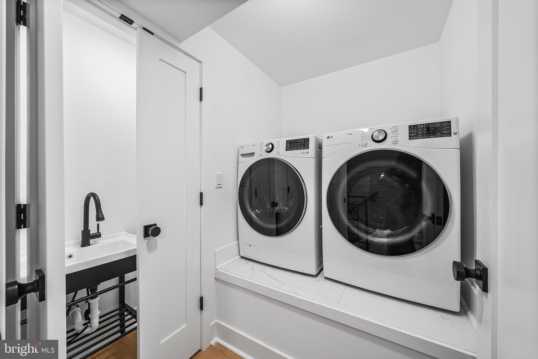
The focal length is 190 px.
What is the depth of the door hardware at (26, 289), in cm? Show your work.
Endpoints: (5, 287), (45, 287)
True span ≈ 10.4 cm
Apparent span = 45 − 5 = 40 px
Depth = focal length × true span ÷ apparent span = 190 × 10.4 ÷ 40 = 49.4 cm
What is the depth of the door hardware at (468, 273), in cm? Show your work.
Endpoints: (453, 276), (487, 276)
True span ≈ 10.2 cm
Apparent span = 487 − 453 = 34 px
Depth = focal length × true span ÷ apparent span = 190 × 10.2 ÷ 34 = 57.0 cm
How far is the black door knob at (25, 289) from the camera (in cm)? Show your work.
Endpoints: (5, 287), (45, 287)
True span ≈ 10.4 cm
Apparent span = 45 − 5 = 40 px
Depth = focal length × true span ÷ apparent span = 190 × 10.4 ÷ 40 = 49.4 cm
